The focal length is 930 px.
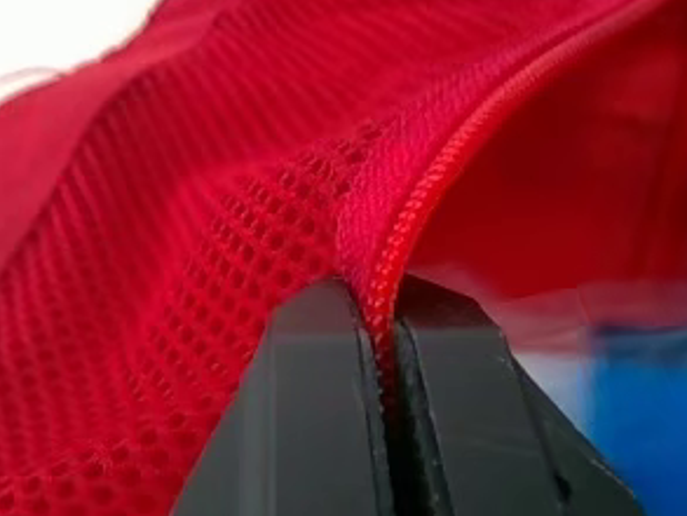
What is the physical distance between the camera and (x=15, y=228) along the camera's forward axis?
0.18 meters

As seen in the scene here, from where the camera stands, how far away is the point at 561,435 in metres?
0.07

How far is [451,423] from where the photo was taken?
0.07 meters

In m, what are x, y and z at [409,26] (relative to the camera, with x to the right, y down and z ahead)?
(0.014, -0.050, 0.199)

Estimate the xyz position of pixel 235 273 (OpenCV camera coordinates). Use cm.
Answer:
(-1.5, 0.2, 13.1)

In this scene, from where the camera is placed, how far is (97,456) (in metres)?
0.12

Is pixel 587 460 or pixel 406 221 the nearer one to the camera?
pixel 587 460

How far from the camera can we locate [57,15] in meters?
0.29

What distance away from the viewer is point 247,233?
0.14m

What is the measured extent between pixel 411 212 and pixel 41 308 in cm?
9.0

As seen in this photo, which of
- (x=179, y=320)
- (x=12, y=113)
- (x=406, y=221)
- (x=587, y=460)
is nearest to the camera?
(x=587, y=460)

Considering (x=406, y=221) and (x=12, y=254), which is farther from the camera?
(x=12, y=254)

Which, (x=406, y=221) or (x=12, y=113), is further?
(x=12, y=113)

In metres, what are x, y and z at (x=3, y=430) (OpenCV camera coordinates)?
(-0.052, 0.026, 0.139)

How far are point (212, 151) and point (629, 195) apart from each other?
0.08 metres

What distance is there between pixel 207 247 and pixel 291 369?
0.08 metres

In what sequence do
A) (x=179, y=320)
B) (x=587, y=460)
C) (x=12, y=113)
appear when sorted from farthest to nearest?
(x=12, y=113)
(x=179, y=320)
(x=587, y=460)

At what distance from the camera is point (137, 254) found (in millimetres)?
161

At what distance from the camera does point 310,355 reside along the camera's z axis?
74mm

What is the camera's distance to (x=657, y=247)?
0.501 ft

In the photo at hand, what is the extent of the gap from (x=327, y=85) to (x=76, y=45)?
11.0 centimetres
